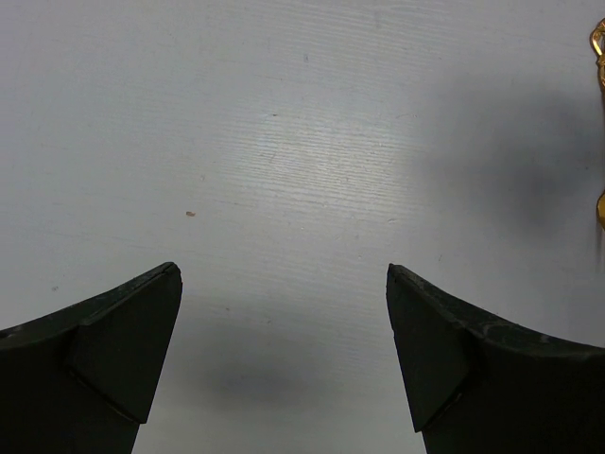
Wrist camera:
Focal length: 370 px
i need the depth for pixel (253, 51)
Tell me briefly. That's 0.292 meters.
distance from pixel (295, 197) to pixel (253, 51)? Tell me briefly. About 0.120 meters apart.
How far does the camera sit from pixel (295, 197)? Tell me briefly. The depth is 0.291 meters.
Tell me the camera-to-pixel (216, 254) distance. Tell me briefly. Depth: 0.289 meters.
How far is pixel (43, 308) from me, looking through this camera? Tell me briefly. Pixel (43, 308) sits about 0.287 meters away.
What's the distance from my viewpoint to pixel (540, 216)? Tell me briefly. Depth: 0.293 meters.
